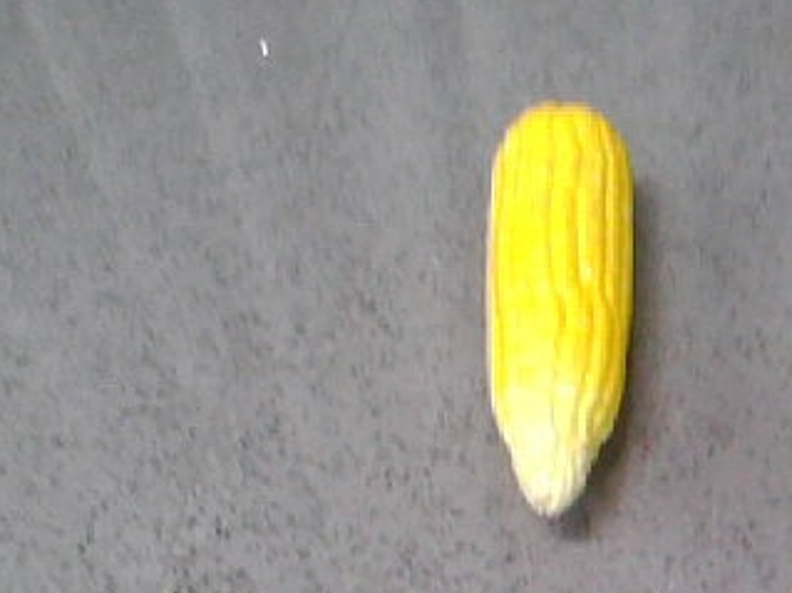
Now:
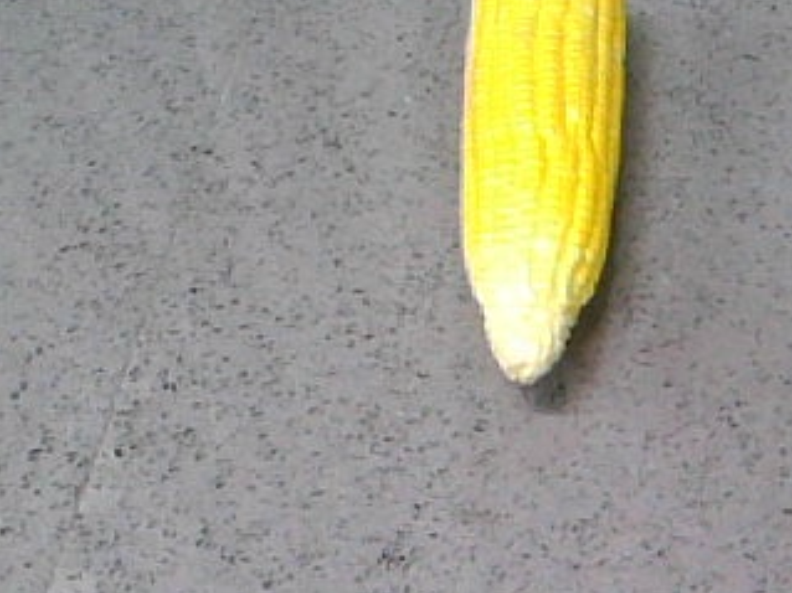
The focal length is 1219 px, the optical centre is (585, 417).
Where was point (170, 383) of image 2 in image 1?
[223, 530]
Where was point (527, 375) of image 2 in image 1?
[553, 509]
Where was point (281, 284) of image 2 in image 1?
[324, 434]
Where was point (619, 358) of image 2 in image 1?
[638, 489]
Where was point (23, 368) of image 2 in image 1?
[88, 522]
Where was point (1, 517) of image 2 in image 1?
out of view
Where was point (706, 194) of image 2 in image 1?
[713, 336]
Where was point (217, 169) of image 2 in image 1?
[264, 335]
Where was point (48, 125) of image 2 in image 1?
[110, 301]
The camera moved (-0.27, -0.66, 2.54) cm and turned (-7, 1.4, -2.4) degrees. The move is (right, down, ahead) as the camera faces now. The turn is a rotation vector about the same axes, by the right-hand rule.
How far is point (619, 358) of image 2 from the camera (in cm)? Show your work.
Same point in image 1: (638, 489)
Lens distortion: small
Without the rotation = (638, 489) rotated by (7, -1.4, 2.4) degrees = (608, 341)
Parallax in y = 341 − 358 = -17 px
Pixels from centre = 341 − 417 = -76 px
Depth = (focal length × move down − pixels from centre × move ahead) / parallax = (1219 × (-0.66) − (-76) × 2.54) / (-17) = (-804.54 − (-193.04)) / (-17) = -611.5 / (-17) = 36.0 cm
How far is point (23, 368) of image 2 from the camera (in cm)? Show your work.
Same point in image 1: (88, 522)
Lens distortion: small
Without the rotation = (88, 522) rotated by (7, -1.4, 2.4) degrees = (53, 351)
Parallax in x = 53 − 23 = 30 px
Pixels from centre = 53 − 585 = -532 px
Depth = (focal length × move right − pixels from centre × move ahead) / parallax = (1219 × (-0.27) − (-532) × 2.54) / 30 = (-329.13 − (-1351.28)) / 30 = 1022.15 / 30 = 34.1 cm
